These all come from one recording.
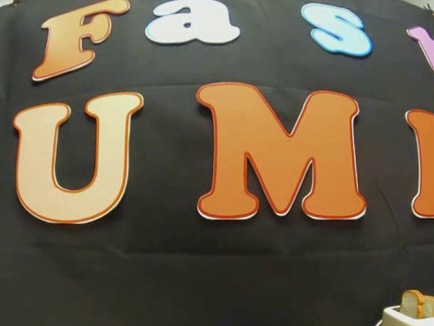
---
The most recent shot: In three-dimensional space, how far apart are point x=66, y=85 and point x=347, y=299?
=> 86 centimeters
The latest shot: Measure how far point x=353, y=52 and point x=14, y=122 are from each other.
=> 95 centimeters
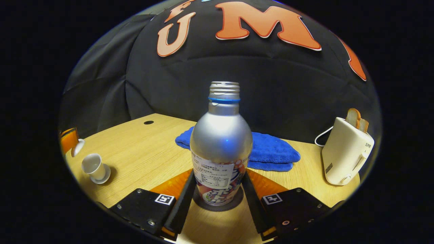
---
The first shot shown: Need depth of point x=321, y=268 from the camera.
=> 55 centimeters
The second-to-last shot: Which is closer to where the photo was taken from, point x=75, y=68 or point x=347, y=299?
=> Point x=347, y=299
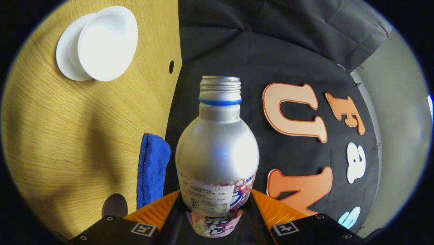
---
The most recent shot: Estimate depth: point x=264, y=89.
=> 57 centimeters
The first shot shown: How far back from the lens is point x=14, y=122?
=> 61 centimeters
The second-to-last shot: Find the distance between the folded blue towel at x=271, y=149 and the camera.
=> 26 centimeters
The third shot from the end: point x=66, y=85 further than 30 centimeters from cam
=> Yes
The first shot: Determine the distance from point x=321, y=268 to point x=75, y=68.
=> 79 centimeters
